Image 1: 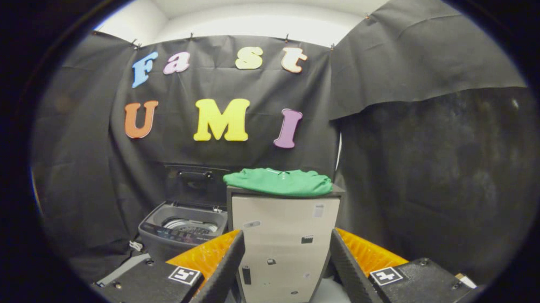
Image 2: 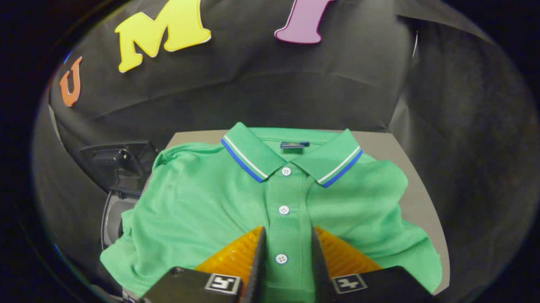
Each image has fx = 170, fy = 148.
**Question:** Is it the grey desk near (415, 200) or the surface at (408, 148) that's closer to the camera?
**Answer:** grey desk near (415, 200)

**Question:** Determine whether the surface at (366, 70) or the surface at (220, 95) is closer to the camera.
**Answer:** surface at (366, 70)

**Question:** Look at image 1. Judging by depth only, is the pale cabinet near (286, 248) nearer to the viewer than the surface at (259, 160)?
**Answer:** yes

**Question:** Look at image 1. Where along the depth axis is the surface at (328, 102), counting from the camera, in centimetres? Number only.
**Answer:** 112.4

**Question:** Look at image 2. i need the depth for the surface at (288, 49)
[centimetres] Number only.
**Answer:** 45.0

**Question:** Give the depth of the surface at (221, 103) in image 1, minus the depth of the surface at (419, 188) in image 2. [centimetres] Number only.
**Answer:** 94.3

